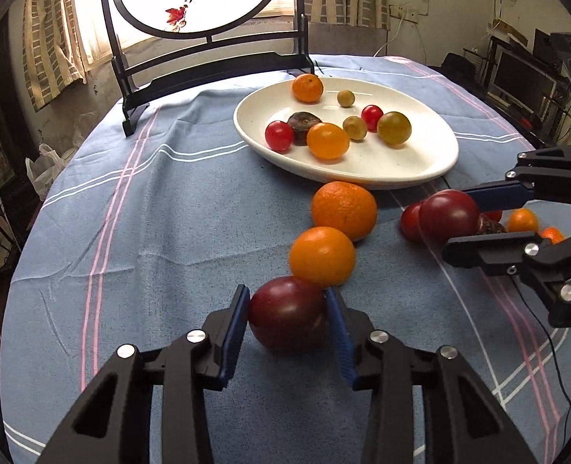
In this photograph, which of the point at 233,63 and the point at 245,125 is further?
the point at 233,63

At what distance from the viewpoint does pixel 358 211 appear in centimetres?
14.3

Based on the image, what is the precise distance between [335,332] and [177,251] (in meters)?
0.126

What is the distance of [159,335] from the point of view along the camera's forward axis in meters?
0.120

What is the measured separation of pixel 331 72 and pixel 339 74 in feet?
0.070

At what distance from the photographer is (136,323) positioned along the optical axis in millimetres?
131

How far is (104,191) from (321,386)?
287mm

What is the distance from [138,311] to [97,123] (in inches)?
51.16

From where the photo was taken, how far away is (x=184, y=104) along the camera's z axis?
0.352 m

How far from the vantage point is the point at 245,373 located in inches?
4.45

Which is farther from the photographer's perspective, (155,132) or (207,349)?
(155,132)

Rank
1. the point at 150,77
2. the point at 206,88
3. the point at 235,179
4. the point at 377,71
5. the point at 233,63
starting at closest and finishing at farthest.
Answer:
the point at 235,179, the point at 233,63, the point at 206,88, the point at 377,71, the point at 150,77

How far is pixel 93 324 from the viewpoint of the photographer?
127 millimetres

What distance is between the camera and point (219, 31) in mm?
297

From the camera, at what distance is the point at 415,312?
129 mm

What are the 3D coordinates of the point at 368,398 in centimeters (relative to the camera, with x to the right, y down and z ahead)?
(4.5, 9.0, 10.0)

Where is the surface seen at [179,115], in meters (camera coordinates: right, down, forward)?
(-0.169, -0.184, 0.320)

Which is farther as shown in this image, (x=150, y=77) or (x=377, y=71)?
(x=150, y=77)

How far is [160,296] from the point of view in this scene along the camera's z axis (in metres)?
0.134

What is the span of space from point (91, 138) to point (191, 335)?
18.40 inches

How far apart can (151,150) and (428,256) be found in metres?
0.322

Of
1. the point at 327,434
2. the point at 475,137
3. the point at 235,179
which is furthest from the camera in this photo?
the point at 475,137

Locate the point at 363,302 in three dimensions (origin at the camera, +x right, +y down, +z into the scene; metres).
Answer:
(0.048, 0.044, 0.137)
